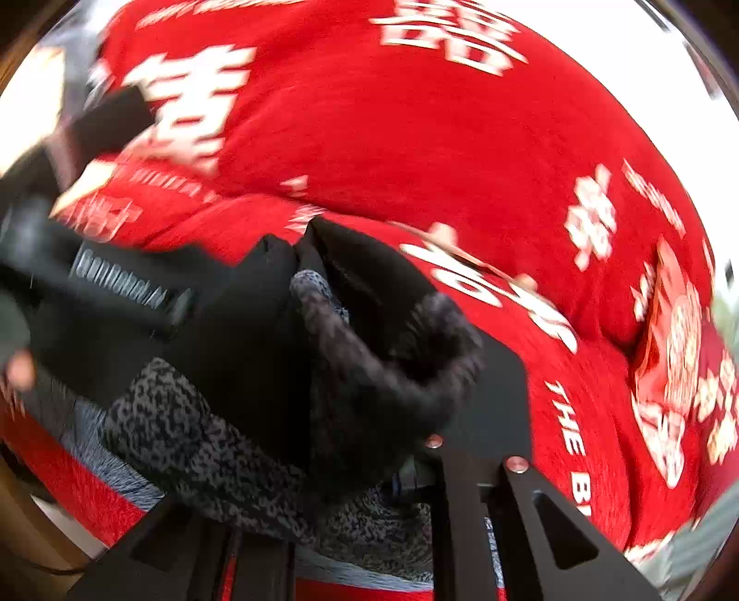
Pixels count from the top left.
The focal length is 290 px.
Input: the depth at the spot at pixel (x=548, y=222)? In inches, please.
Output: ~15.8 in
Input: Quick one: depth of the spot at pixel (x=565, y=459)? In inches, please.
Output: ~8.4 in
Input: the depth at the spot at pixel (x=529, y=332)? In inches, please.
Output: ~14.9 in
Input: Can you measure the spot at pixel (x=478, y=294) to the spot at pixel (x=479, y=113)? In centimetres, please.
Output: ~29.5 cm
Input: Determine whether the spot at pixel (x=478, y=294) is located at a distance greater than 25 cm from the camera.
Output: yes
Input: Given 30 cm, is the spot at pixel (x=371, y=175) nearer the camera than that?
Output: no
